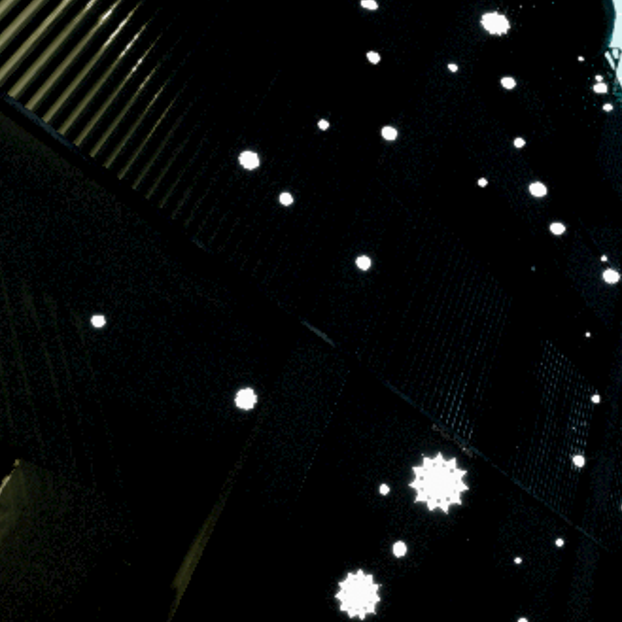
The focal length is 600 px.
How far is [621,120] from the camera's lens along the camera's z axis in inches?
564

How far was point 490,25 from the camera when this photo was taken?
3387 mm

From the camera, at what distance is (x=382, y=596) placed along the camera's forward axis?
28.1 feet

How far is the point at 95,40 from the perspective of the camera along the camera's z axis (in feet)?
20.6

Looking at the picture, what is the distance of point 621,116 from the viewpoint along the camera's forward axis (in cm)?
1433

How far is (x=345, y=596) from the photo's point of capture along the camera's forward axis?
6.02ft

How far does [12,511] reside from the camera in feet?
18.9
